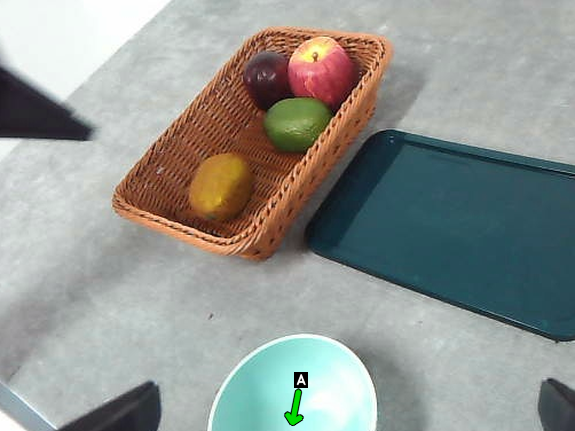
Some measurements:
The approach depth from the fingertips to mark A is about 22.6 cm.
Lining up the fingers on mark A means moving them 4.4 cm to the left and 18.0 cm down.
